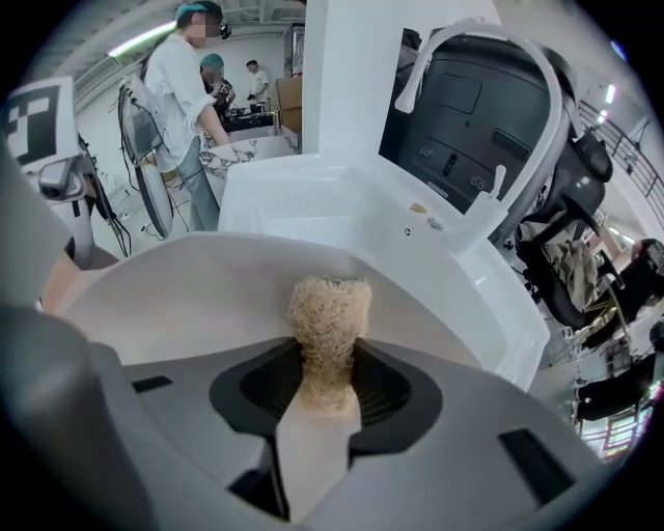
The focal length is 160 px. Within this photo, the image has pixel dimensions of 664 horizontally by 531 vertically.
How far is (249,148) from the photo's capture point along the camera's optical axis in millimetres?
575

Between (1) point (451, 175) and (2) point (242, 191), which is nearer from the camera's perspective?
(2) point (242, 191)

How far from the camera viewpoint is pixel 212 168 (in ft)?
1.831

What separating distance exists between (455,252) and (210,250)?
0.347 meters

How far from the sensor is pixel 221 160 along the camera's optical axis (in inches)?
21.77

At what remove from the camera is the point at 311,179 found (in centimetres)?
42.6

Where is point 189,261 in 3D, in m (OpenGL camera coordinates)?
(-0.098, -0.001, -0.088)

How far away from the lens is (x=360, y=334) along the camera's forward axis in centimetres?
9.3

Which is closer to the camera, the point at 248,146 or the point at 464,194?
the point at 464,194

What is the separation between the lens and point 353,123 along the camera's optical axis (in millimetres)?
403

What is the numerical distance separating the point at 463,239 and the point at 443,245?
4.0 centimetres

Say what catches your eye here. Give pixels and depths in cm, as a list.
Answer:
- tan loofah sponge [328,316]: 9.2 cm

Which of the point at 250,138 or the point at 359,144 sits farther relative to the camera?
the point at 250,138

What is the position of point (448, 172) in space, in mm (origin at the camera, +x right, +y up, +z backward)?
(426, 315, -434)

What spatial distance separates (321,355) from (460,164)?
66.0 cm

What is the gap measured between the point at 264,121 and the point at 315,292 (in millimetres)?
1660

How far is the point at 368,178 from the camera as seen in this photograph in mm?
405

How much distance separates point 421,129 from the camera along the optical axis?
1.475 feet
